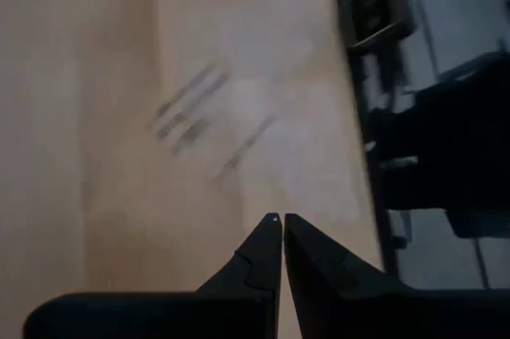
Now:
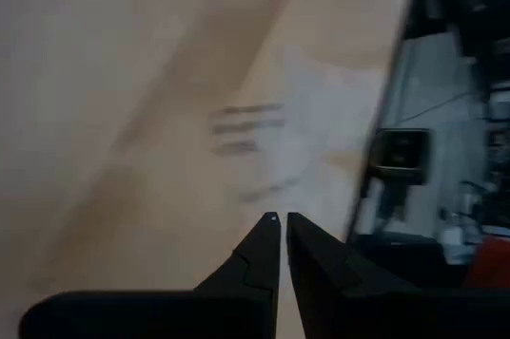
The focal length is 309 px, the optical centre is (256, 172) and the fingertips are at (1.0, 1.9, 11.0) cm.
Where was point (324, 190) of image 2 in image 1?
[313, 112]
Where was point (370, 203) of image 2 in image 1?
[371, 83]
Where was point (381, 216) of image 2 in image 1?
[385, 92]
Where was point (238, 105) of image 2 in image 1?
[170, 96]
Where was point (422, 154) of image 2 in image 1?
[393, 3]
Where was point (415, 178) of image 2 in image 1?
[399, 32]
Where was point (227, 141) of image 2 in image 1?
[178, 136]
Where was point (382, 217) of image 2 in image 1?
[386, 92]
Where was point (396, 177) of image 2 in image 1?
[381, 40]
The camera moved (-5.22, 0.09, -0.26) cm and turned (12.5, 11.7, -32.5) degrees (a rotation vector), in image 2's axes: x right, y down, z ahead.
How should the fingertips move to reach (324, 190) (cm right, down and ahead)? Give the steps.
Match in image 1: (313, 112)
Lens distortion: small
Corrected for the turn = (313, 112) rotated by (-12.5, -11.7, 32.5) degrees = (256, 199)
Shift in x = 256 - 324 = -68 px
Pixels from centre = 256 - 256 = 0 px
Depth = (focal length × move right - pixels from centre × move ahead) / shift = (309 × (-5.22) - 0 × (-0.26)) / (-68) = (-1612.98 - 0) / (-68) = -1612.98 / (-68) = 23.7 cm
Right of the camera = (x - centre x) × depth / focal length = (324 - 256) × 23.7 / 309 = 5.2 cm
Down from the camera = (y - centre y) × depth / focal length = (190 - 172) × 23.7 / 309 = 1.4 cm
From the fingertips = (right, down, depth) - fingertips = (5.2, 1.4, 23.7) - (1.0, 1.9, 11.0) = (4.2, -0.5, 12.7) cm
Would closing now pinch that exact spot? no
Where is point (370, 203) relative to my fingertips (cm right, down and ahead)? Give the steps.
Match in image 1: (371, 83)
Lens distortion: small
Corrected for the turn = (371, 83) rotated by (-12.5, -11.7, 32.5) degrees = (314, 205)
Shift in x = 314 - 370 = -56 px
Pixels from centre = 314 - 256 = 58 px
Depth = (focal length × move right - pixels from centre × move ahead) / shift = (309 × (-5.22) - 58 × (-0.26)) / (-56) = (-1612.98 - (-15.08)) / (-56) = -1597.9 / (-56) = 28.5 cm
Right of the camera = (x - centre x) × depth / focal length = (370 - 256) × 28.5 / 309 = 10.5 cm
Down from the camera = (y - centre y) × depth / focal length = (203 - 172) × 28.5 / 309 = 2.9 cm
From the fingertips = (right, down, depth) - fingertips = (10.5, 2.9, 28.5) - (1.0, 1.9, 11.0) = (9.5, 1.0, 17.5) cm
Would closing now pinch that exact spot? no
